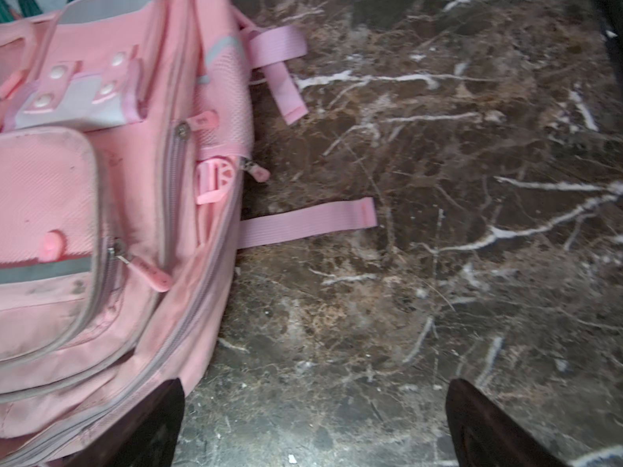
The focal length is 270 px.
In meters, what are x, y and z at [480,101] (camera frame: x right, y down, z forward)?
(0.158, -0.115, 0.253)

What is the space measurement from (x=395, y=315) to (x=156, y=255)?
0.196 meters

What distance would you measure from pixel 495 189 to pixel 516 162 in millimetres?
30

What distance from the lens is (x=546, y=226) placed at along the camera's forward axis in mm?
222

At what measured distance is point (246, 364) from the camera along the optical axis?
0.236 metres

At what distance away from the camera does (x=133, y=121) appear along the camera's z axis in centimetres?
20.9

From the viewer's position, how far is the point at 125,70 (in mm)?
222

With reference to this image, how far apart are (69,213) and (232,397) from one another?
0.602 feet

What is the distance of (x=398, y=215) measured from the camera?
9.56 inches

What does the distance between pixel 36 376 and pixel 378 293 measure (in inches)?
10.27

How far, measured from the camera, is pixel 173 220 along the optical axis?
0.207 m

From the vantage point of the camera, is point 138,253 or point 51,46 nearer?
point 138,253

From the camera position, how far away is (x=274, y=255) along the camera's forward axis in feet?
0.831

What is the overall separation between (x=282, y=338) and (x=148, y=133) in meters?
0.191

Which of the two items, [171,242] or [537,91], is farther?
[537,91]

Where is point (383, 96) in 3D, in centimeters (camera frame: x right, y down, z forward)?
(7.1, -12.7, 26.9)

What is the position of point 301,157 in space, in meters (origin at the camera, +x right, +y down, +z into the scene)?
(-0.011, -0.071, 0.269)

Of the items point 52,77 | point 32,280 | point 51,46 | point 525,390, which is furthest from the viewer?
point 51,46

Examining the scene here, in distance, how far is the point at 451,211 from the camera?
0.775 ft

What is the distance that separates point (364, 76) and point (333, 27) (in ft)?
0.228

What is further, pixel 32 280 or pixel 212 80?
pixel 212 80

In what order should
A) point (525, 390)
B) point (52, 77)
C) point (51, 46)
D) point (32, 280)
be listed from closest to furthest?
point (32, 280) < point (525, 390) < point (52, 77) < point (51, 46)

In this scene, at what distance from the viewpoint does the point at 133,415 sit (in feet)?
0.248
